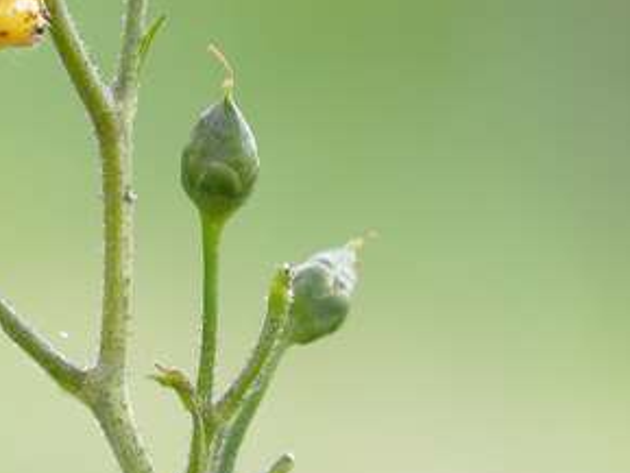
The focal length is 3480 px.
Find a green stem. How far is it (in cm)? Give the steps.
Location: (208, 308)
Opposite edges: (206, 413), (210, 219)
Size in pixels = sqrt((210 - 206)**2 + (413 - 219)**2) = 194 px
True size ~ 1.0 cm
Depth = focal length * true size / size in pixels = 3480 * 1.0 / 194 = 17.9 cm
